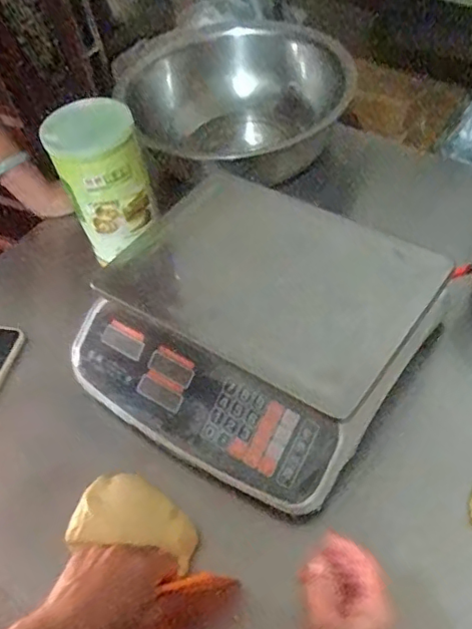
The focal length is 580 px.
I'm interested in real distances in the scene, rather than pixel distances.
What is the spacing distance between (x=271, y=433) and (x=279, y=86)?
647mm

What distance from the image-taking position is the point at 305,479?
526 mm

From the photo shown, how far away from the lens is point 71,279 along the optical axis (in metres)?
0.94

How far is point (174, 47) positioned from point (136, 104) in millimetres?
109

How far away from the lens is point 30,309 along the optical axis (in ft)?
3.01

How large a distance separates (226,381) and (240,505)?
0.13m

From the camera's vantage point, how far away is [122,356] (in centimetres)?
63.9

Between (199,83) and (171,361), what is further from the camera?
(199,83)

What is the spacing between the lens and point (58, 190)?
899mm

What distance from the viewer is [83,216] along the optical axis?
748 mm

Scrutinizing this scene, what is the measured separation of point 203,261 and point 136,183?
0.448 ft

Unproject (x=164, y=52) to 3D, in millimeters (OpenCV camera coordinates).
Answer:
(-104, -390, 942)

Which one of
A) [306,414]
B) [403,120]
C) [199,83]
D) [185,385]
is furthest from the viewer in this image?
[403,120]

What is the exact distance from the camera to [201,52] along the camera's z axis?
96.9 centimetres

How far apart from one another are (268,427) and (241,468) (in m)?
0.05

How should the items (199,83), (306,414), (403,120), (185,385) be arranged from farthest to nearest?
1. (403,120)
2. (199,83)
3. (185,385)
4. (306,414)

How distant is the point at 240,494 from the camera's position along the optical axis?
56.6 cm

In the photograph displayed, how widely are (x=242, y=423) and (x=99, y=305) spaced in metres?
0.22

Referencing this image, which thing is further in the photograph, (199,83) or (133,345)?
(199,83)

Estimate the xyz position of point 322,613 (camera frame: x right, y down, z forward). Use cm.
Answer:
(6.3, 22.1, 39.7)

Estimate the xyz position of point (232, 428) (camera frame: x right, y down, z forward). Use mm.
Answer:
(-2, 118, 572)

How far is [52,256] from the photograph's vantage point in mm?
942
